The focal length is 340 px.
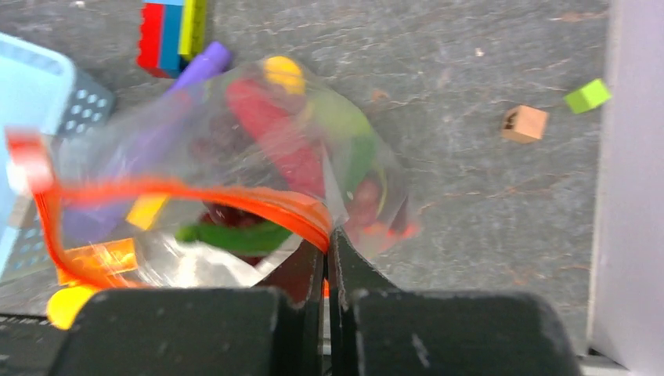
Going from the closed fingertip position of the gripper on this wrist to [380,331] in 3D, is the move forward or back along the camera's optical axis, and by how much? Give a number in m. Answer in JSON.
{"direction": "back", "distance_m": 0.118}

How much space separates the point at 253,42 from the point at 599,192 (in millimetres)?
419

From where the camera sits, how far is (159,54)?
1.074ft

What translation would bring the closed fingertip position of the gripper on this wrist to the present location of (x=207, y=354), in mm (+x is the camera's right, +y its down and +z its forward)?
(-9, -2, -119)

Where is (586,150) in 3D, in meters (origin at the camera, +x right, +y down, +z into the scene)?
(0.288, -0.044, 0.378)

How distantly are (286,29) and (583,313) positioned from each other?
0.454 m

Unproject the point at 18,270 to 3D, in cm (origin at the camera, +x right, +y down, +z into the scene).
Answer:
(-27.0, 7.0, 29.0)

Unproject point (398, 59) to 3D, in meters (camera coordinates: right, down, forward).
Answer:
(0.075, -0.143, 0.370)

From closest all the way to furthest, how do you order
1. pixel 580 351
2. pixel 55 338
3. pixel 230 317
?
1. pixel 230 317
2. pixel 55 338
3. pixel 580 351

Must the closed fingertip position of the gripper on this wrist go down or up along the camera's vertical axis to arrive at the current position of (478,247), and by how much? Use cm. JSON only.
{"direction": "down", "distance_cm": 4.8}

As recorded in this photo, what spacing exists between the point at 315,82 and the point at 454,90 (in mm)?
154

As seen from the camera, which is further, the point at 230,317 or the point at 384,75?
the point at 384,75

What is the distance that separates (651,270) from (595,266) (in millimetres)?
48

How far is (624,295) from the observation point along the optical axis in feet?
1.246

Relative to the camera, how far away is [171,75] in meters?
0.346

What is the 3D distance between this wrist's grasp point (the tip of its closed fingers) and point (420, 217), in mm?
240

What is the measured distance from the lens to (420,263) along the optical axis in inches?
14.42

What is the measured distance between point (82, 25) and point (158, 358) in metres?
0.450

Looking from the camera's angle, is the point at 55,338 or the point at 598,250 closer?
the point at 55,338

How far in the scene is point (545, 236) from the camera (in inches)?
14.70

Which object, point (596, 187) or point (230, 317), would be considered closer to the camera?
point (230, 317)

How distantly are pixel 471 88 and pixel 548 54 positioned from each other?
9.8cm

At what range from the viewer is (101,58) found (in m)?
0.356

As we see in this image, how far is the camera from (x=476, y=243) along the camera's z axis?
14.55 inches

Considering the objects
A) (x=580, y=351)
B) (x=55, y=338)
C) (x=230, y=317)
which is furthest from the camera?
(x=580, y=351)

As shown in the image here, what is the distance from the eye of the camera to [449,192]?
0.369 metres

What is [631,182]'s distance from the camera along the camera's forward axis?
0.375 m
